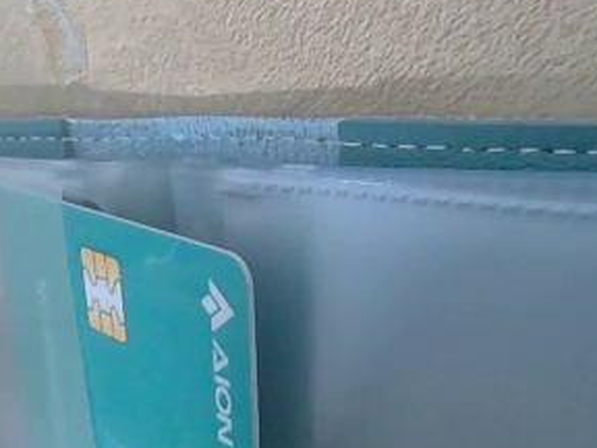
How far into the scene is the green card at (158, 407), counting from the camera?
0.102 m or so.
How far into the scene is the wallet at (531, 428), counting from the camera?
0.081 m or so.
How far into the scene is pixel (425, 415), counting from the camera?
0.089 m or so.
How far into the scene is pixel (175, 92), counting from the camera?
0.103 m or so.
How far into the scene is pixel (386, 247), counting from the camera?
0.087 m or so.
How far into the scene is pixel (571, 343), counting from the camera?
0.077 m or so.
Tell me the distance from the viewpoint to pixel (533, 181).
It's 0.076 m away.
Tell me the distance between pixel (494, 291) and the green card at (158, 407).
Somewhere around 0.046 m.
